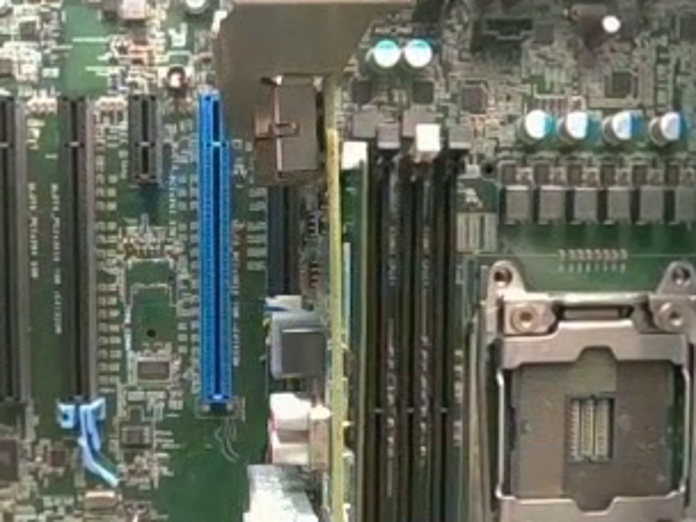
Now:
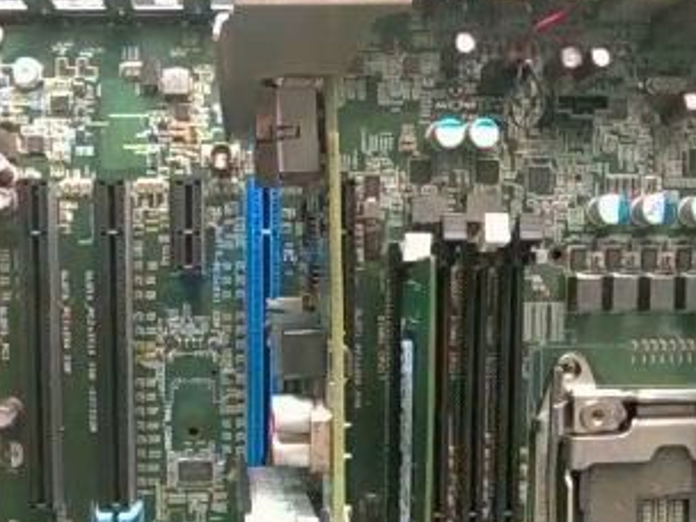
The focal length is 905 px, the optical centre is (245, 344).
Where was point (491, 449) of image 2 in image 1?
[428, 351]
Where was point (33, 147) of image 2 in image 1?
[3, 69]
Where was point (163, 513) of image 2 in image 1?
[124, 410]
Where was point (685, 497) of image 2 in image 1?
[610, 397]
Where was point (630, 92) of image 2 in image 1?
[556, 19]
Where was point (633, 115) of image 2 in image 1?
[558, 40]
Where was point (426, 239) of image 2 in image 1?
[361, 147]
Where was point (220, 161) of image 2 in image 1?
[175, 80]
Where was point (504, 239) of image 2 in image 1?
[434, 148]
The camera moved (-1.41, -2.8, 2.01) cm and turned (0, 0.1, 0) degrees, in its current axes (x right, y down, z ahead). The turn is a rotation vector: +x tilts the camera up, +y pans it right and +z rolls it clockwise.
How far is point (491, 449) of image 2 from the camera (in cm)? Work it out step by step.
Same point in image 1: (428, 351)
Lens distortion: small
Corrected for the turn = (428, 351) rotated by (0, -0.1, 0) degrees = (426, 351)
Parallax in y = 351 - 449 = -98 px
Pixels from centre = 351 - 344 = 7 px
Depth = (focal length · move down - pixels from centre · move ahead) / parallax = (905 · (-2.8) - 7 · 2.01) / (-98) = (-2534 - 14.07) / (-98) = -2548.07 / (-98) = 26.0 cm
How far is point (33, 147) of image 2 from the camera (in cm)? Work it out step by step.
Same point in image 1: (3, 69)
Lens distortion: small
Corrected for the turn = (3, 69) rotated by (0, -0.1, 0) degrees = (1, 69)
Parallax in y = 69 - 147 = -78 px
Pixels from centre = 69 - 344 = -275 px
Depth = (focal length · move down - pixels from centre · move ahead) / parallax = (905 · (-2.8) - (-275) · 2.01) / (-78) = (-2534 - (-552.75)) / (-78) = -1981.25 / (-78) = 25.4 cm
